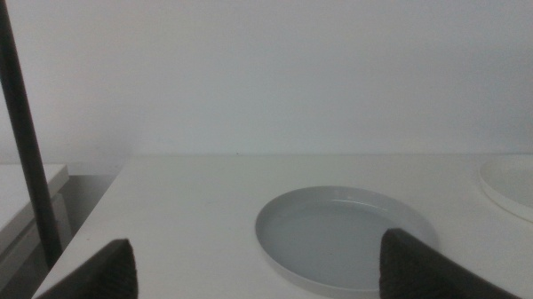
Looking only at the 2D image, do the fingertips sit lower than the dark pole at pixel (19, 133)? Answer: Yes.
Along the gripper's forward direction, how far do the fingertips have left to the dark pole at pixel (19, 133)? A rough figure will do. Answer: The dark pole at pixel (19, 133) is 28 cm ahead.
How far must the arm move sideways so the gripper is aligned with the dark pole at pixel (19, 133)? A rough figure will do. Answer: It comes to 23 cm left.
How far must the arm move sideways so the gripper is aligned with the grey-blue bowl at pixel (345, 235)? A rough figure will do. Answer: Close to 10 cm right.
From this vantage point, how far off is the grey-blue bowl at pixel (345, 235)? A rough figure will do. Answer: Roughly 43 cm from the viewpoint.
